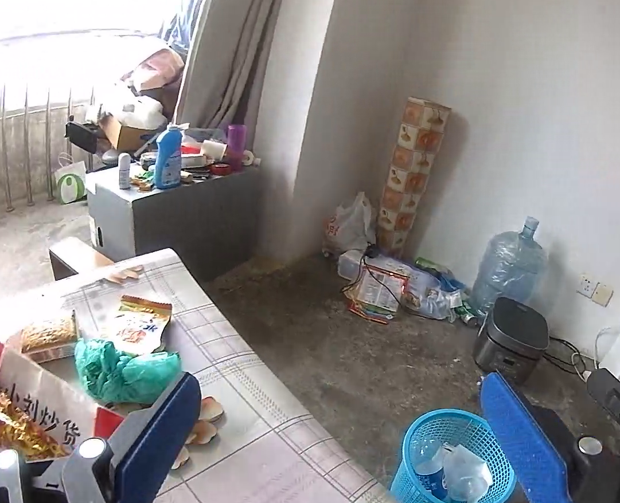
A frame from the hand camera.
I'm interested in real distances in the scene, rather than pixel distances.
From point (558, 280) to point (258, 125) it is 1.49 m.
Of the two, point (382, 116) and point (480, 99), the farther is point (382, 116).
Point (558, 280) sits 1.30 m from the camera.
